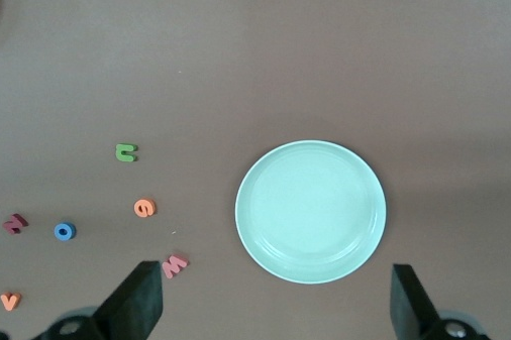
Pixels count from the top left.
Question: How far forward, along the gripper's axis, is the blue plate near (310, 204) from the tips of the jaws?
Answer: The blue plate near (310, 204): 36.4 cm.

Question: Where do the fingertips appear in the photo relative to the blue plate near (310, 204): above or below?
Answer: In the photo, the fingertips are below the blue plate near (310, 204).

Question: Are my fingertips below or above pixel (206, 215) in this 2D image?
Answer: The fingertips appear below pixel (206, 215) in the 2D image.

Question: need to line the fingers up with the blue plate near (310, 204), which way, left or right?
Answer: The blue plate near (310, 204)? right.

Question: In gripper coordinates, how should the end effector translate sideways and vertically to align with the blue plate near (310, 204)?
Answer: Shift 2.1 cm to the right and 8.4 cm down.

